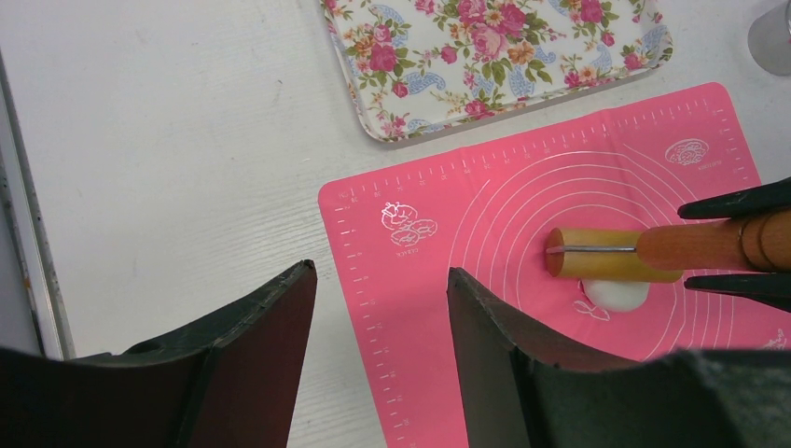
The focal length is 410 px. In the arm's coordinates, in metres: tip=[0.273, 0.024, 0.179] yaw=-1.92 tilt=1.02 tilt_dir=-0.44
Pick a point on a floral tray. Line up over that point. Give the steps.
Floral tray: at (449, 63)
Spot straight below the gripper: (357, 277)
Gap right in the image ~ 0.075 m
Gap up in the image ~ 0.184 m
Image right, in the arm's axes = (cos(yaw), sin(yaw)) = (cos(-1.92), sin(-1.92)) = (-0.342, -0.940)
Image up, in the arm's axes = (-sin(yaw), cos(yaw)) = (0.940, -0.342)
Move = gap right * image right + gap up * image up = 0.075 * (-0.342, -0.940) + 0.184 * (0.940, -0.342) = (0.147, -0.133) m
Goal = tip + move = (0.273, 0.024) + (0.147, -0.133) = (0.420, -0.109) m
Distance to move = sqrt(0.147**2 + (-0.133)**2) = 0.198 m
Lined up already (within 0.02 m)? 0.198 >= 0.02, so no
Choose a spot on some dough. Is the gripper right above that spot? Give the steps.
Dough: at (617, 296)
Spot straight below the gripper: (357, 277)
Gap right in the image ~ 0.212 m
Gap up in the image ~ -0.014 m
Image right, in the arm's axes = (cos(yaw), sin(yaw)) = (cos(-1.92), sin(-1.92)) = (-0.342, -0.940)
Image up, in the arm's axes = (-sin(yaw), cos(yaw)) = (0.940, -0.342)
Move = gap right * image right + gap up * image up = 0.212 * (-0.342, -0.940) + (-0.014) * (0.940, -0.342) = (-0.086, -0.194) m
Goal = tip + move = (0.273, 0.024) + (-0.086, -0.194) = (0.187, -0.170) m
Distance to move = sqrt((-0.086)**2 + (-0.194)**2) = 0.212 m
Lined up (within 0.02 m)? 0.212 >= 0.02, so no
